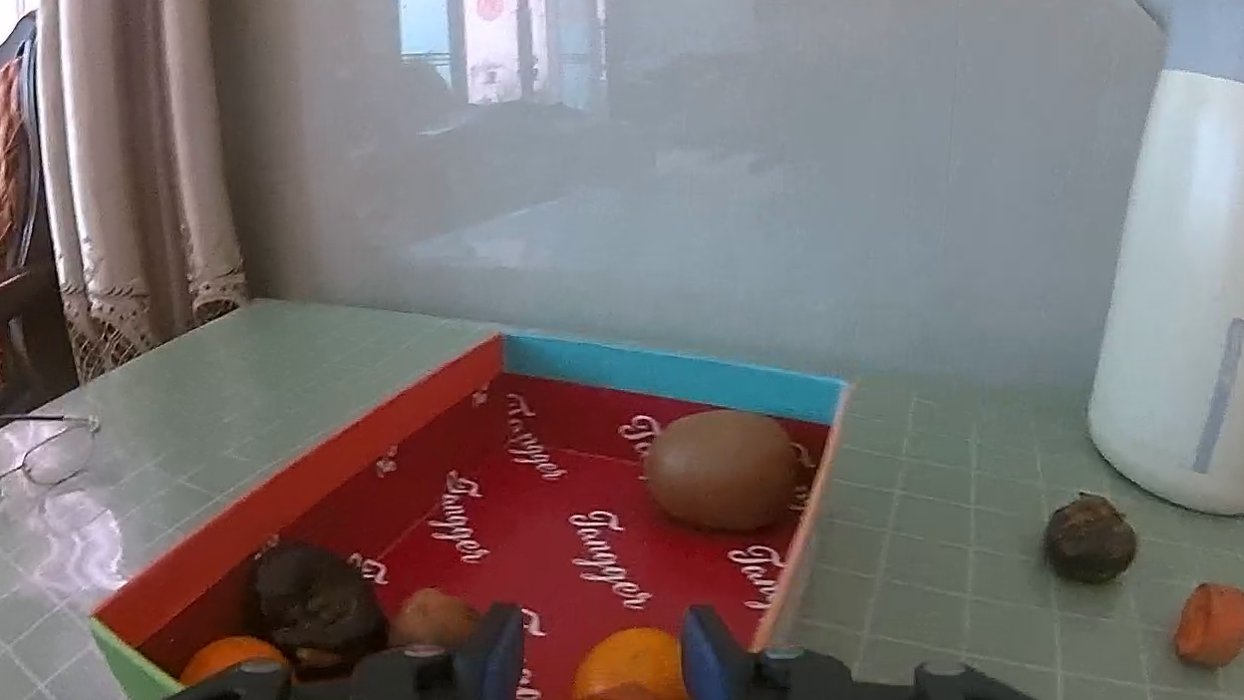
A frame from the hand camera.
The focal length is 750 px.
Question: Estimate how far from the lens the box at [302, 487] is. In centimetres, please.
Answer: 25.0

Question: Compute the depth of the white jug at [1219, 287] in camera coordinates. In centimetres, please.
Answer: 24.8

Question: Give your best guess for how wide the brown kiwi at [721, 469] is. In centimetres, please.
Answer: 6.2

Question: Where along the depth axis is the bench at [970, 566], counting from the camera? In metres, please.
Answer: 0.275

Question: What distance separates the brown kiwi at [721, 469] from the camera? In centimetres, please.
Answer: 28.5

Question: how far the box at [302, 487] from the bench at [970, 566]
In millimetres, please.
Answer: 260

